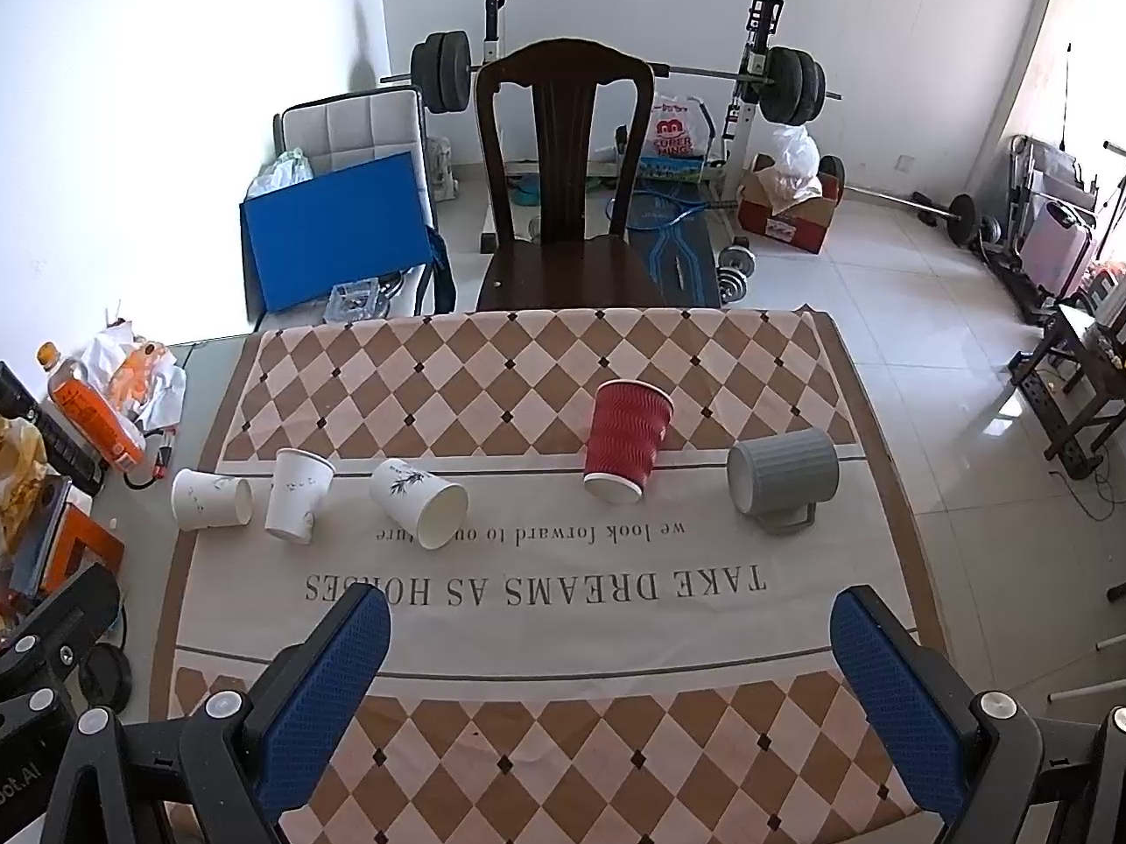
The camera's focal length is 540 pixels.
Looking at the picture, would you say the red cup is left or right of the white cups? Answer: right
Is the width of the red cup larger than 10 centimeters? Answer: no
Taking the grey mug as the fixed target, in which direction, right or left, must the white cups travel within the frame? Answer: right
